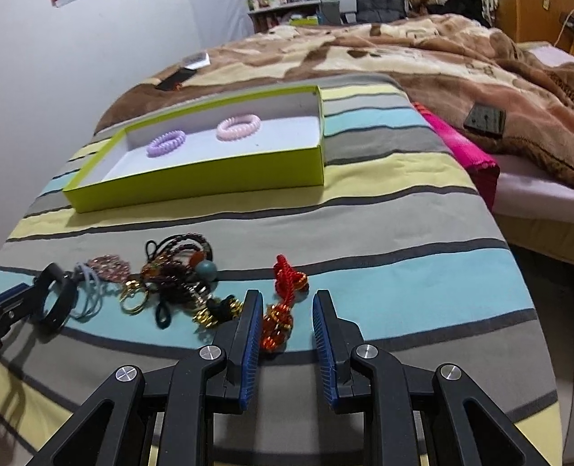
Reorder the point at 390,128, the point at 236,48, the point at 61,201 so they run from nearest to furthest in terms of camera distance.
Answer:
the point at 390,128 → the point at 61,201 → the point at 236,48

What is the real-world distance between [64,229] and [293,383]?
291 millimetres

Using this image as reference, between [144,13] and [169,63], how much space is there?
439 millimetres

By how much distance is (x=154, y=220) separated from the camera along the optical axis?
0.21 meters

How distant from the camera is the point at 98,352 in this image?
0.13m

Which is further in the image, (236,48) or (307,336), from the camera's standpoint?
(236,48)

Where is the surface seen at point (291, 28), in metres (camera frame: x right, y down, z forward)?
(0.029, -1.191, 1.299)

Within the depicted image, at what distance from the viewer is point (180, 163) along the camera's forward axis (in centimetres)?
27.2

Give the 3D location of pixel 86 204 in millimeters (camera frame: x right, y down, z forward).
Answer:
(-215, -30, 241)

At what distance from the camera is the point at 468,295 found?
122 mm

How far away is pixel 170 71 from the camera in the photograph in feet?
2.85

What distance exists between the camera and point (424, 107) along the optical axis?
15.05 inches

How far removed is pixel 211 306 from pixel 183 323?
0.03m

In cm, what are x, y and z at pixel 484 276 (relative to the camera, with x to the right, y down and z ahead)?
(11.1, 2.5, 12.7)

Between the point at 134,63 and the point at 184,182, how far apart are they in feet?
5.77

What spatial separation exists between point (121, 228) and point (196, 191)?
3.06 inches

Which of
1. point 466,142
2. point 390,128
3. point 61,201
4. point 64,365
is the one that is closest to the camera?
point 64,365

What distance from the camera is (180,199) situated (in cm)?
22.6

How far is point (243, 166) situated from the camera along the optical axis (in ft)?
0.65

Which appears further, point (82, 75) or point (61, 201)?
point (82, 75)

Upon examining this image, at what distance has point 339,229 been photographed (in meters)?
0.17

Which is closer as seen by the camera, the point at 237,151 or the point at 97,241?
the point at 97,241

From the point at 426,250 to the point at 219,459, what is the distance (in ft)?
0.50
